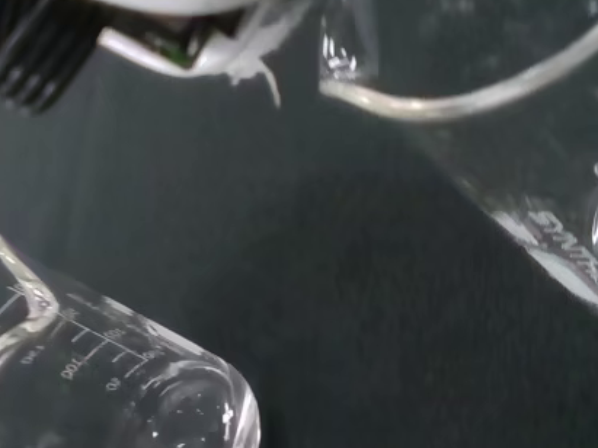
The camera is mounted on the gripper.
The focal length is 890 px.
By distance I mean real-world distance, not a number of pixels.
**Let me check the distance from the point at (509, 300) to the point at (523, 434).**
roughly 36 mm

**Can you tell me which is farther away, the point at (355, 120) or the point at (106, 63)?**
the point at (106, 63)

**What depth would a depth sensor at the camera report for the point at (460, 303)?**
roughly 245 mm

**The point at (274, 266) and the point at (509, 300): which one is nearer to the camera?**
the point at (509, 300)

